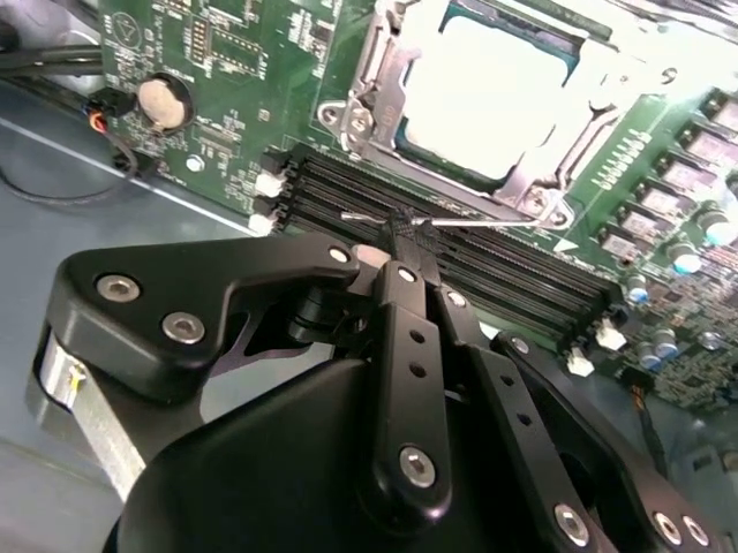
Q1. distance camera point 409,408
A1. approximately 72 mm

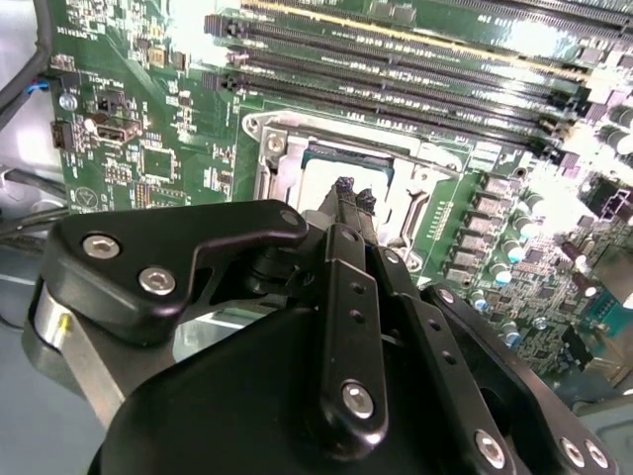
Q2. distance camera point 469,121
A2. approximately 170 mm

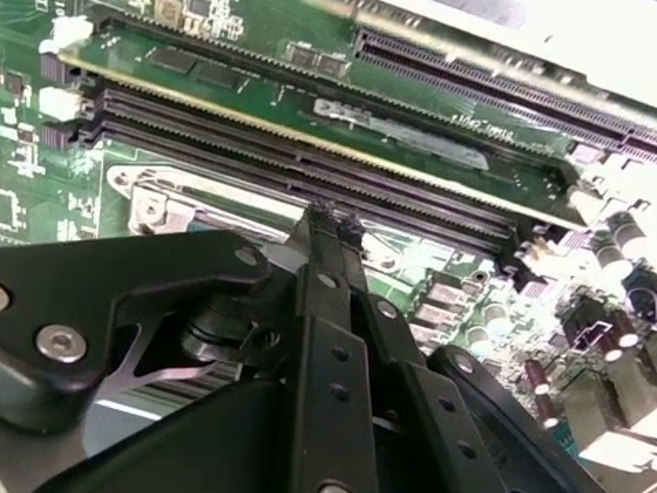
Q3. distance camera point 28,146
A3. approximately 172 mm

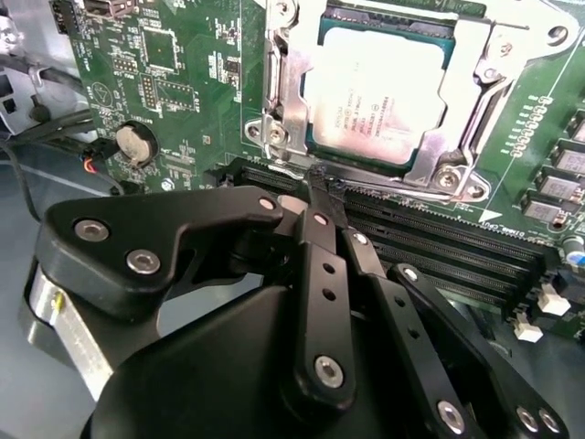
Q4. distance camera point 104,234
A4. approximately 73 mm

